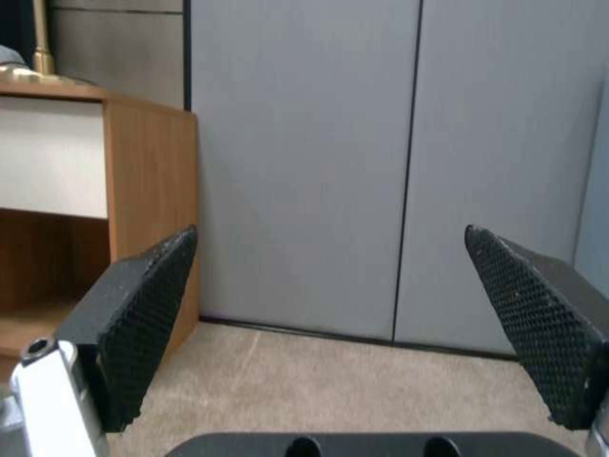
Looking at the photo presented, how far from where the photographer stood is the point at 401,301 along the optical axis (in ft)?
2.624

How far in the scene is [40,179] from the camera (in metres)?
0.497

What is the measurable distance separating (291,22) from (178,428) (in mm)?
678

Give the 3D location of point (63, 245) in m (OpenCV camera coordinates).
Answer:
(-0.658, 0.036, 0.838)

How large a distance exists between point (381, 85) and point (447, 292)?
0.415 meters

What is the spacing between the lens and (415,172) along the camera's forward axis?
731mm

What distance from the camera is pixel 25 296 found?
2.443 feet

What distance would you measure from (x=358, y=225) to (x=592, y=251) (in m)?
0.513

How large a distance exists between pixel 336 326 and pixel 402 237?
25.4 centimetres

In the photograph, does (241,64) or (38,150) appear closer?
(38,150)

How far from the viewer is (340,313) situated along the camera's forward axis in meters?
0.835

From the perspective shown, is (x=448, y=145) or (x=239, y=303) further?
(x=239, y=303)

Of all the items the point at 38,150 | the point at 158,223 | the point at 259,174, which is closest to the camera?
the point at 38,150

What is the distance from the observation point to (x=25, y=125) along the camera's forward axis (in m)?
0.481

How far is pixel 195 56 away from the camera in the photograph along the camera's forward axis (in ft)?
2.510

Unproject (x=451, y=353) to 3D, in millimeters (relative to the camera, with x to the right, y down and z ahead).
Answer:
(388, 248, 811)

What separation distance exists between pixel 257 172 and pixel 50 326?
20.71 inches

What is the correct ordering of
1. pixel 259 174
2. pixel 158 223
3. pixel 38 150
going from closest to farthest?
pixel 38 150
pixel 158 223
pixel 259 174

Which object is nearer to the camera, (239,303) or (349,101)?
(349,101)

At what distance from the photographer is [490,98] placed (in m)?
0.672

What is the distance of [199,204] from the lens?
83.7 cm

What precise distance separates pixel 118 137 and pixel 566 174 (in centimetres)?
90.4

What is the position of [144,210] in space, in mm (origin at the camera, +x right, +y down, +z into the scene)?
(-313, -26, 603)
